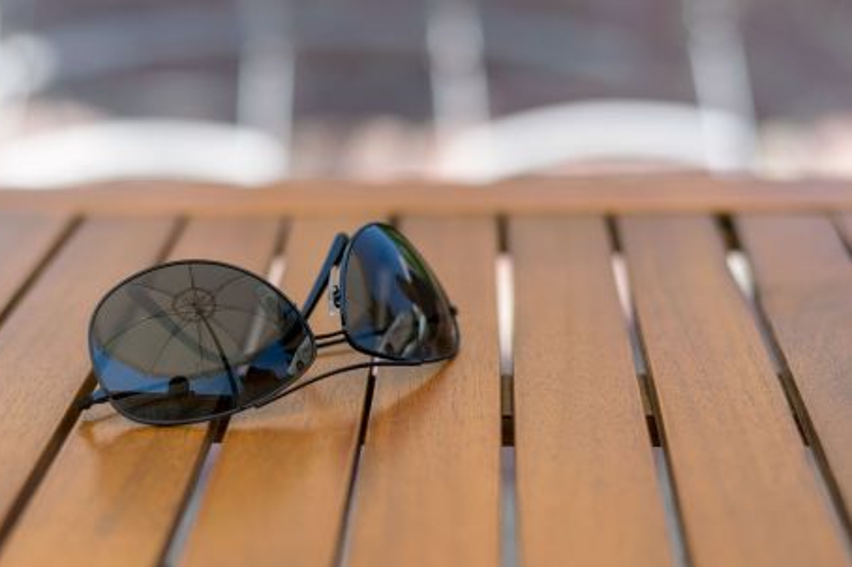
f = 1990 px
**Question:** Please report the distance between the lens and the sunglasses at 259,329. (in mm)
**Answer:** Maybe 652 mm.

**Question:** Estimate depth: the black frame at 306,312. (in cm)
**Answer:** Roughly 68.6 cm from the viewpoint.

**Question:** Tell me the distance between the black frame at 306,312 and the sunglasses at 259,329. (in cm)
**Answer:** Around 3.8 cm, point to point.

